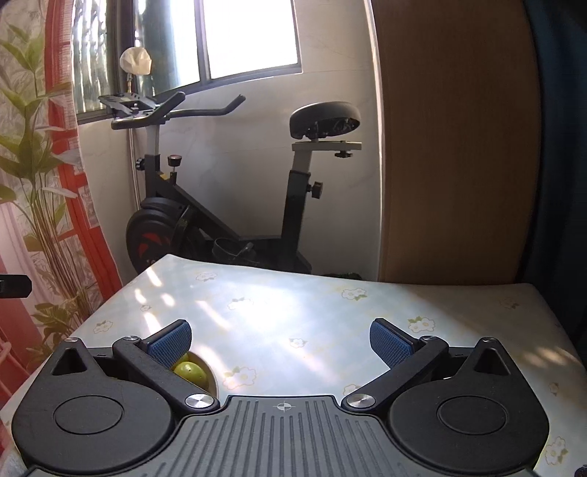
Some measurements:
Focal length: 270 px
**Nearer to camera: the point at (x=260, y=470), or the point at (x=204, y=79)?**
the point at (x=260, y=470)

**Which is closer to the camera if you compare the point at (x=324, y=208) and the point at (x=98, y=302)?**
the point at (x=98, y=302)

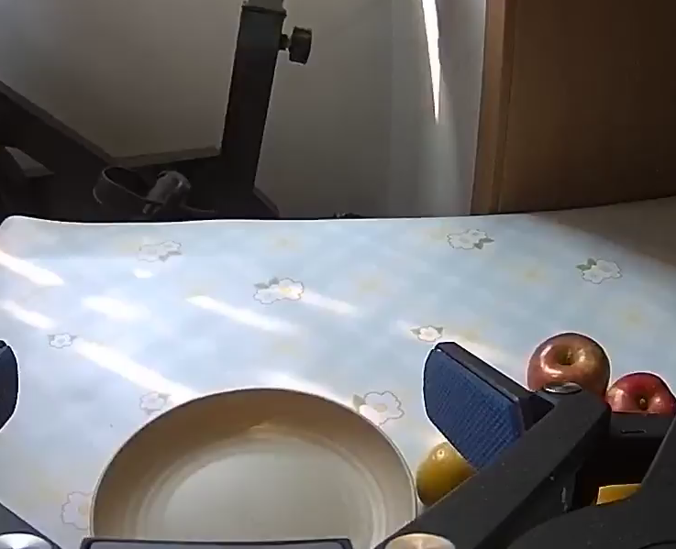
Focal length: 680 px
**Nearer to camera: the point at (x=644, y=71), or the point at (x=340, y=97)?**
the point at (x=644, y=71)

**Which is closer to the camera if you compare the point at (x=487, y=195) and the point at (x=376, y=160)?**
the point at (x=487, y=195)

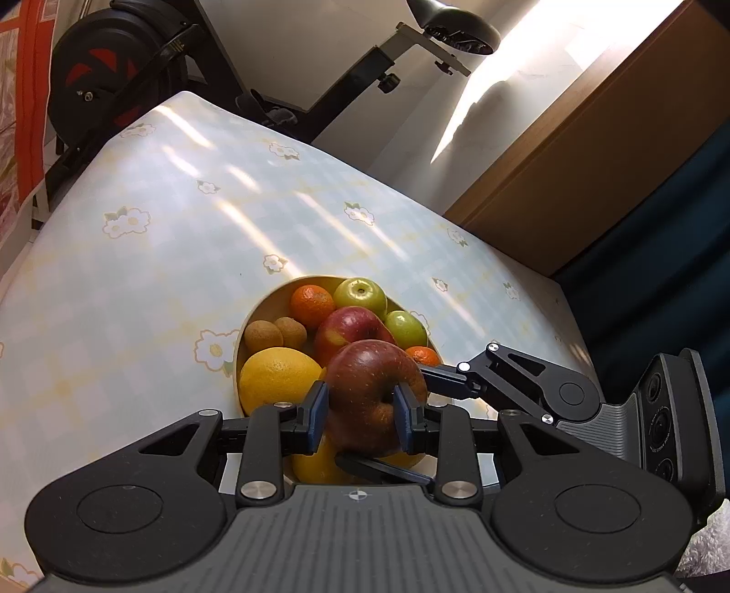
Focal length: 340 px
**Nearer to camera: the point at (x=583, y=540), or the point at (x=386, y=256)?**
the point at (x=583, y=540)

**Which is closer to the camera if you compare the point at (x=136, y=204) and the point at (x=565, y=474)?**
the point at (x=565, y=474)

